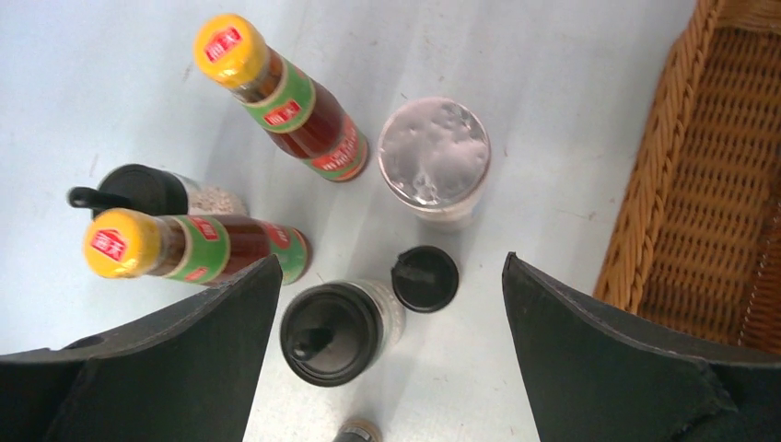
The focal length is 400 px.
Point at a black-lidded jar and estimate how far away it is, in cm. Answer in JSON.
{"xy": [343, 319], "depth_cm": 23.4}
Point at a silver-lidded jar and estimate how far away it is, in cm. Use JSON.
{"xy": [435, 145], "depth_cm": 20.2}
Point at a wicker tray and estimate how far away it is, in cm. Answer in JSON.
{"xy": [690, 275], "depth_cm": 29.8}
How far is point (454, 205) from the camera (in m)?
0.209
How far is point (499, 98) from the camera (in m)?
0.350
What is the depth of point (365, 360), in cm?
23.8
